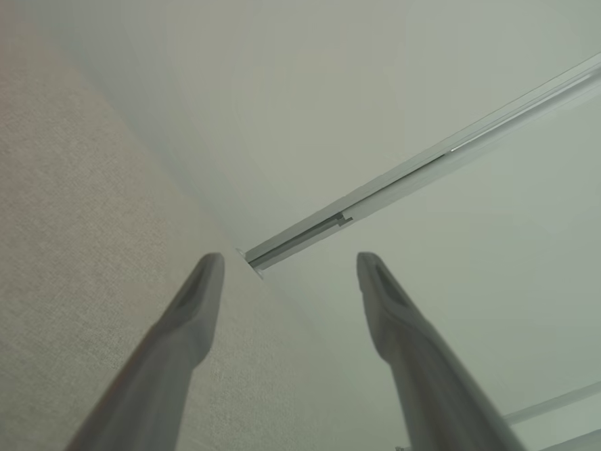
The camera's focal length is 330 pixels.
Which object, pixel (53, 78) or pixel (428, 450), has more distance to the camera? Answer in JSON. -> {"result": "pixel (53, 78)"}
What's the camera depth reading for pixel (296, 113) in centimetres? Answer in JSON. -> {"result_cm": 64.6}
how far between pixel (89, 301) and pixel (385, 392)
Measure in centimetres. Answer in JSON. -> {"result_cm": 106.0}
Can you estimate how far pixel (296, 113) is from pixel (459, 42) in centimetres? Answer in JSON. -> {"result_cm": 31.6}
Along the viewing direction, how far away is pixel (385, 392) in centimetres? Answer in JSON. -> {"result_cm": 105.0}
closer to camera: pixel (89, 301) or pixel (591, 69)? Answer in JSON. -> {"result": "pixel (89, 301)"}
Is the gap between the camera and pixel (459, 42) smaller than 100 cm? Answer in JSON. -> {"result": true}
